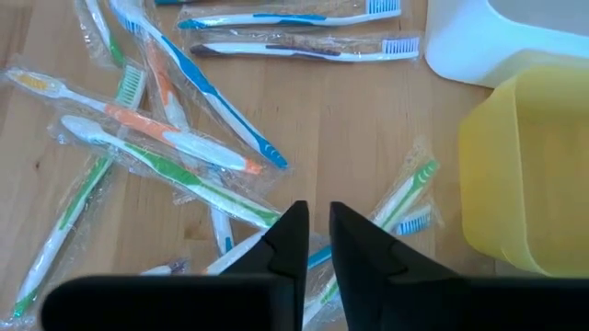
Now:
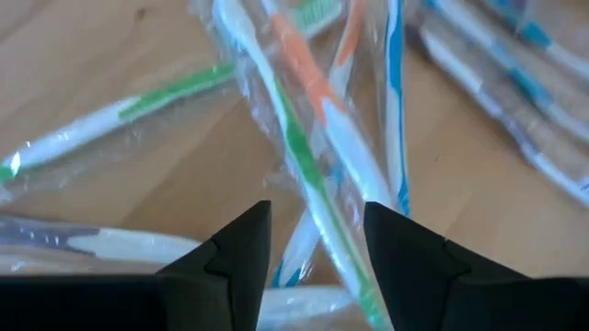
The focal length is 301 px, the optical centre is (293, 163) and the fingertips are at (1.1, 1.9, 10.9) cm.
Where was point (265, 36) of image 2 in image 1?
[109, 125]
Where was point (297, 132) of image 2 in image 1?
[161, 162]
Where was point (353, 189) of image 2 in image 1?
[228, 171]
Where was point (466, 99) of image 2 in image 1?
[270, 58]
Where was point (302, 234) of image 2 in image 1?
[217, 218]
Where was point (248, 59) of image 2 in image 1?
[111, 144]
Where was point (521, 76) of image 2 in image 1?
[292, 21]
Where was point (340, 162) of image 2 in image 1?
[209, 162]
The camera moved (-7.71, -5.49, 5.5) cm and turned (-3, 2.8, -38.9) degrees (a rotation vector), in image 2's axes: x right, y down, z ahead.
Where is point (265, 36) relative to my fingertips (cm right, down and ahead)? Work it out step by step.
In image 1: (109, 125)
Lens distortion: small
Without the rotation = (109, 125) rotated by (3, -2.8, 38.9) degrees = (159, -9)
Disparity in x = 159 - 265 = -106 px
Pixels from centre = 159 - 293 = -134 px
Depth = (focal length * move right - pixels from centre * move ahead) / disparity = (301 * (-7.71) - (-134) * 5.5) / (-106) = (-2320.71 - (-737)) / (-106) = -1583.71 / (-106) = 14.9 cm
Right of the camera = (x - centre x) * depth / focal length = (265 - 293) * 14.9 / 301 = -1.4 cm
Down from the camera = (y - centre y) * depth / focal length = (36 - 163) * 14.9 / 301 = -6.3 cm
Offset = (right, down, depth) - fingertips = (-1.4, -6.3, 14.9) - (1.1, 1.9, 10.9) = (-2.5, -8.2, 4.0) cm
If I closed now, would that point be between the fingertips? no
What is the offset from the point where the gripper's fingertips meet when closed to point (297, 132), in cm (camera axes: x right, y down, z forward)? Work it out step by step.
In image 1: (161, 162)
Lens distortion: small
Without the rotation = (161, 162) rotated by (3, -2.8, 38.9) degrees = (179, 57)
Disparity in x = 179 - 297 = -118 px
Pixels from centre = 179 - 293 = -114 px
Depth = (focal length * move right - pixels from centre * move ahead) / disparity = (301 * (-7.71) - (-114) * 5.5) / (-118) = (-2320.71 - (-627)) / (-118) = -1693.71 / (-118) = 14.4 cm
Right of the camera = (x - centre x) * depth / focal length = (297 - 293) * 14.4 / 301 = 0.2 cm
Down from the camera = (y - centre y) * depth / focal length = (132 - 163) * 14.4 / 301 = -1.5 cm
Offset = (right, down, depth) - fingertips = (0.2, -1.5, 14.4) - (1.1, 1.9, 10.9) = (-0.9, -3.4, 3.5) cm
If I closed now, would that point be between the fingertips? no
